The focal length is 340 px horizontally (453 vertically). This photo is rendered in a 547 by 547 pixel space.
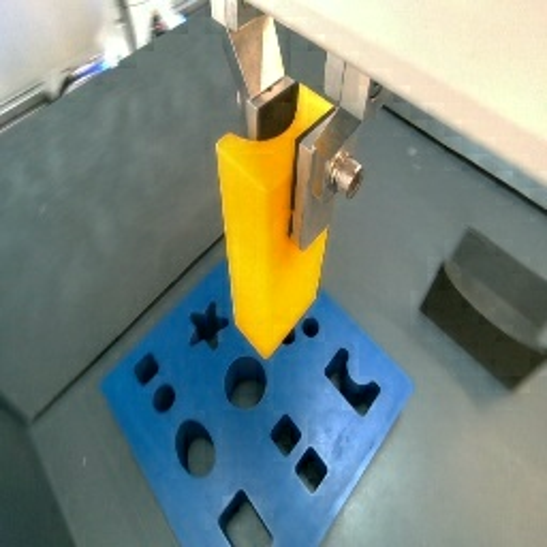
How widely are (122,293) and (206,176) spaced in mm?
158

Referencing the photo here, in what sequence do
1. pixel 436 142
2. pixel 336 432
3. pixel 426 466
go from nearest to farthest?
1. pixel 336 432
2. pixel 426 466
3. pixel 436 142

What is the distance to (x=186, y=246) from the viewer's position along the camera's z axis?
455mm

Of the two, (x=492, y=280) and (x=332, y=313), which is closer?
(x=332, y=313)

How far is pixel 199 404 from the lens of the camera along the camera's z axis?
332mm

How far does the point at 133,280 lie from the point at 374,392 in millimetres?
299

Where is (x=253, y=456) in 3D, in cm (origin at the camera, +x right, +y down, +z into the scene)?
(-1.3, 12.5, 30.9)

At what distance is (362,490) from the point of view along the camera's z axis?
0.338 m

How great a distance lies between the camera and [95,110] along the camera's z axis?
369mm

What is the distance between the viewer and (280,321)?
0.189 m

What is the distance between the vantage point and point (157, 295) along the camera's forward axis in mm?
440

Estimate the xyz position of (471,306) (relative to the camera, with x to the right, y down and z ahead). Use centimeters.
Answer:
(22.1, 2.5, 36.0)

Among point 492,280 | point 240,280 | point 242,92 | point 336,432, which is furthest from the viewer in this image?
point 492,280

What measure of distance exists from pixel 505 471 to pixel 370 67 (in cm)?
39.1

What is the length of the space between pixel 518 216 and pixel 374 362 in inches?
12.51

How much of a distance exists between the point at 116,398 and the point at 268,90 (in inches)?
11.71

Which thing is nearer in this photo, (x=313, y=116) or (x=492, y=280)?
(x=313, y=116)

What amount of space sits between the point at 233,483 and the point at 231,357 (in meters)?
0.092

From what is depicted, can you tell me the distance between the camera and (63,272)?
14.45 inches

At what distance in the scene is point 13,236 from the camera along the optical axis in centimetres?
33.8

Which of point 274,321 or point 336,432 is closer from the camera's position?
point 274,321

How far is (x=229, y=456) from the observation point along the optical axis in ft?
1.018

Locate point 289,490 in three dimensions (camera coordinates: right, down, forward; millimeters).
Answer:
(20, 143, 296)
